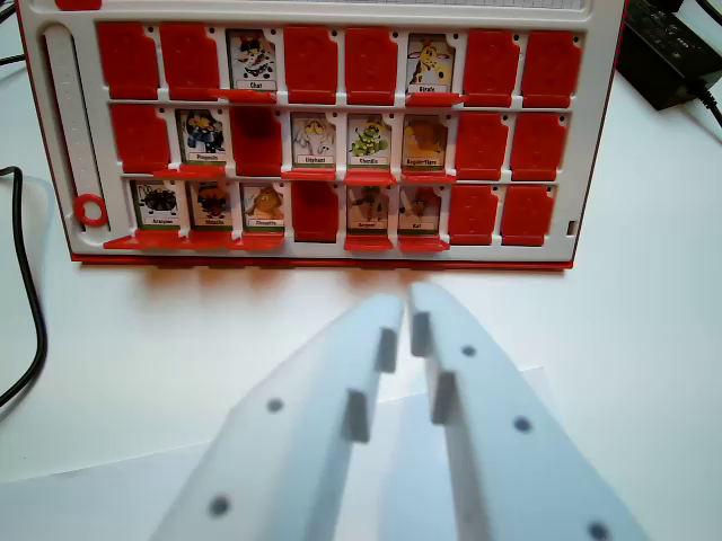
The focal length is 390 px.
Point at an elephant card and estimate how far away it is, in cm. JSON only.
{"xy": [315, 141], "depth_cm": 22.3}
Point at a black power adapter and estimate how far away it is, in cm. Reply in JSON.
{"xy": [668, 47], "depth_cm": 29.7}
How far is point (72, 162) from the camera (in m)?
0.223
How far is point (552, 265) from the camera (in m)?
0.245
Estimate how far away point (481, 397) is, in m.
0.068
